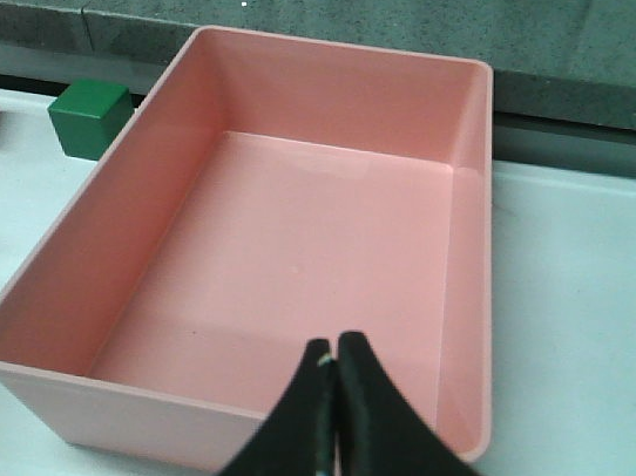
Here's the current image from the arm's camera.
Prompt: Which object has the greater depth, the point at (x=527, y=391) or the point at (x=80, y=52)?
Response: The point at (x=80, y=52).

Prompt: The point at (x=527, y=391) is how far from the point at (x=66, y=15)?
Response: About 47.0 centimetres.

Prompt: Tell me the distance from the viewpoint to the point at (x=529, y=307).
Response: About 41.8 centimetres.

Prompt: How far is the point at (x=444, y=341) from where the picture was taken?
Response: About 38.5 centimetres.

Prompt: In this picture, how far from the camera is the point at (x=66, y=15)?
Response: About 49.9 centimetres.

Prompt: From where this photo was taken, how far away is the point at (x=634, y=339)?
Response: About 40.3 centimetres.

Prompt: How far away from the viewer does the point at (x=189, y=409) sit?
Response: About 25.9 centimetres.

Prompt: Give an estimate of the distance between the point at (x=80, y=52) and the point at (x=189, y=409).
Response: About 39.5 centimetres.

